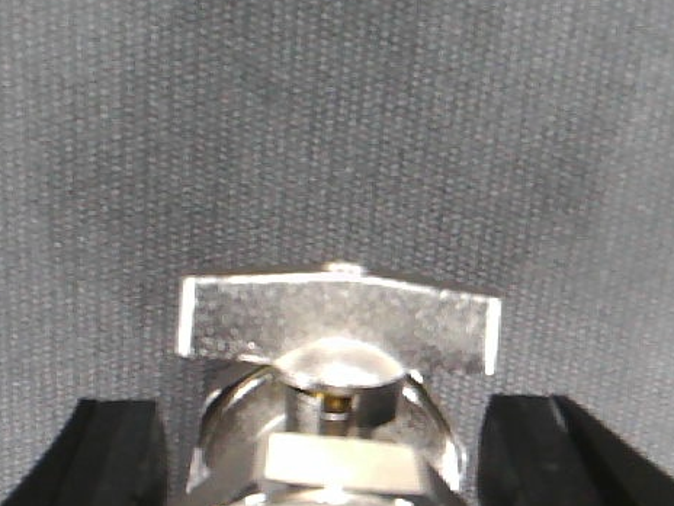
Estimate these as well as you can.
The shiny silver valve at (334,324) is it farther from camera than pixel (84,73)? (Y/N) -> N
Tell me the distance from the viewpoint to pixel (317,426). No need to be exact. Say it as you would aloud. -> ten centimetres
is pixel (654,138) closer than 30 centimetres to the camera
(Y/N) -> Y
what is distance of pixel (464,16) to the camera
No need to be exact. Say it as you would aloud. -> fifteen centimetres
